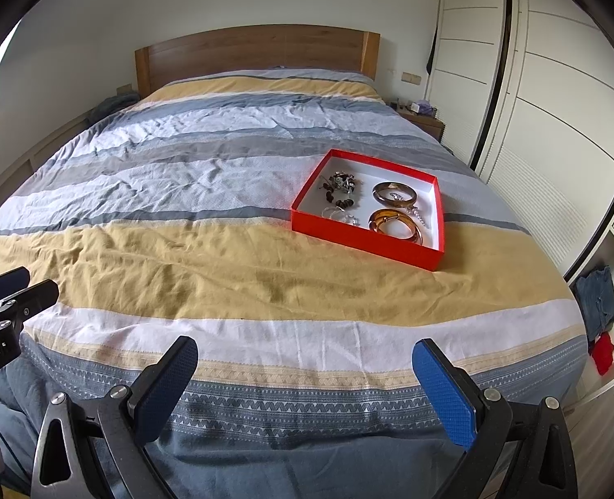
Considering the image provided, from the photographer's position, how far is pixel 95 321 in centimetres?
20.7

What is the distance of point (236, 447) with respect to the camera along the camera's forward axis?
0.150m

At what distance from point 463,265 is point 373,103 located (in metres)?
1.159

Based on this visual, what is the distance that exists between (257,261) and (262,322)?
8.3 centimetres

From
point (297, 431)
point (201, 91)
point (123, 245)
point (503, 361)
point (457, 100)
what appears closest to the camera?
point (297, 431)

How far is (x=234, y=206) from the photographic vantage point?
0.370 meters

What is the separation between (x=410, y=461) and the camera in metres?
0.136

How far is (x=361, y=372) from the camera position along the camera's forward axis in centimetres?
19.7

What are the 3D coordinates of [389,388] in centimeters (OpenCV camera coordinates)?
(7.1, 11.7, 18.4)

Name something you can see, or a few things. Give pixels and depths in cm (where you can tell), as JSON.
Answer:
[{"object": "bed", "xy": [218, 254], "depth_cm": 29.8}, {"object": "nightstand", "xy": [423, 118], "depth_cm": 150.4}, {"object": "wooden headboard", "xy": [255, 53], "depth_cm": 138.2}, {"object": "brown bangle", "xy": [394, 194]}, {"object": "shallow red box", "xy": [365, 241], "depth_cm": 31.0}]

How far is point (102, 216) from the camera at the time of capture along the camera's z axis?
1.138 ft

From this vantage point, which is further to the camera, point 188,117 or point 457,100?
point 457,100

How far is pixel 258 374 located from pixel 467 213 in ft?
1.433

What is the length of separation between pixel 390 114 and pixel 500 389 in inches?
43.13

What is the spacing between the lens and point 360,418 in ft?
0.543

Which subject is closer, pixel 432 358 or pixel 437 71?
pixel 432 358

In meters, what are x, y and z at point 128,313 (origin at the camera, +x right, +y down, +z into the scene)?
(-0.200, 0.068, 0.224)

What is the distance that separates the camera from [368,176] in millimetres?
452
